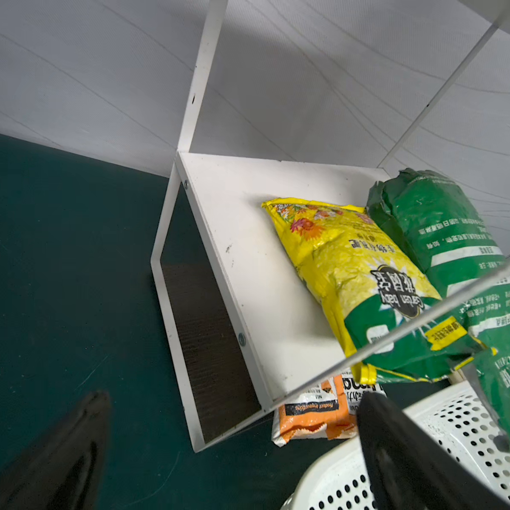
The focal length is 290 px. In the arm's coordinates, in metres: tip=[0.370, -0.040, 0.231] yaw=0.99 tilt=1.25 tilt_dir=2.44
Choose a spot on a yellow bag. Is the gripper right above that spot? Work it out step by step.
Yellow bag: pixel (370, 289)
Going straight down, the gripper lands at: (149, 485)
Offset right in the picture ≈ 0.086 m
Offset up in the picture ≈ 0.069 m
Picture right, in the arm's axes = (cos(yaw), sin(yaw)) = (cos(0.99), sin(0.99)) = (0.549, 0.836)
Picture up, in the arm's axes = (-sin(yaw), cos(yaw)) = (-0.836, 0.549)
Move = offset right × picture right + offset up × picture up = 0.086 × (0.549, 0.836) + 0.069 × (-0.836, 0.549) = (-0.010, 0.110) m
New position = tip + move = (0.370, -0.040) + (-0.010, 0.110) = (0.360, 0.070) m
Distance to move = √((-0.010)² + 0.110²) = 0.110 m
Lined up (within 0.02 m)? 0.110 ≥ 0.02, so no
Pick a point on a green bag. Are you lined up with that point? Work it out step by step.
Green bag: pixel (418, 206)
Going straight down, the gripper lands at: (149, 485)
Offset right in the picture ≈ 0.159 m
Offset up in the picture ≈ 0.156 m
Picture right, in the arm's axes = (cos(yaw), sin(yaw)) = (cos(0.99), sin(0.99)) = (0.549, 0.836)
Picture up, in the arm's axes = (-sin(yaw), cos(yaw)) = (-0.836, 0.549)
Move = offset right × picture right + offset up × picture up = 0.159 × (0.549, 0.836) + 0.156 × (-0.836, 0.549) = (-0.043, 0.219) m
New position = tip + move = (0.370, -0.040) + (-0.043, 0.219) = (0.327, 0.179) m
Distance to move = √((-0.043)² + 0.219²) = 0.223 m
Lined up (within 0.02 m)? 0.223 ≥ 0.02, so no
